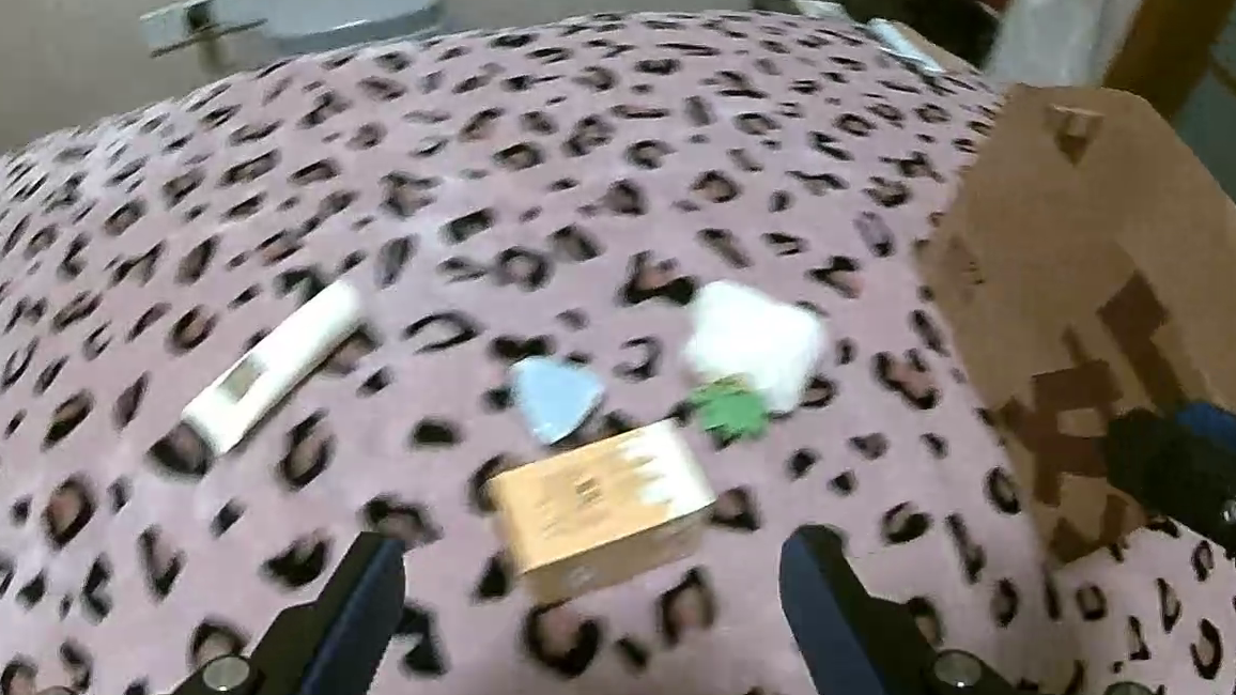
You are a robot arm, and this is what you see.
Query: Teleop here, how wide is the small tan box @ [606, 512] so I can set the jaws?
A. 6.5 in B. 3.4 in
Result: B
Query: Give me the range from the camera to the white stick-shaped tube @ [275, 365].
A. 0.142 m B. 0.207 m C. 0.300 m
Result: C
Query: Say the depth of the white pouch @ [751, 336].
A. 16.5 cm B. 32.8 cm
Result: B
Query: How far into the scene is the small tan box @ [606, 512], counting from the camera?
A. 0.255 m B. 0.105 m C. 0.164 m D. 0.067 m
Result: A
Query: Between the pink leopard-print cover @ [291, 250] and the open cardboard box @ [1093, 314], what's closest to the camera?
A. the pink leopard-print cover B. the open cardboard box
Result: B
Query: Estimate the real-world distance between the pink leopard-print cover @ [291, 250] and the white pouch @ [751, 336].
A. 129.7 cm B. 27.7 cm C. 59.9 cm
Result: B
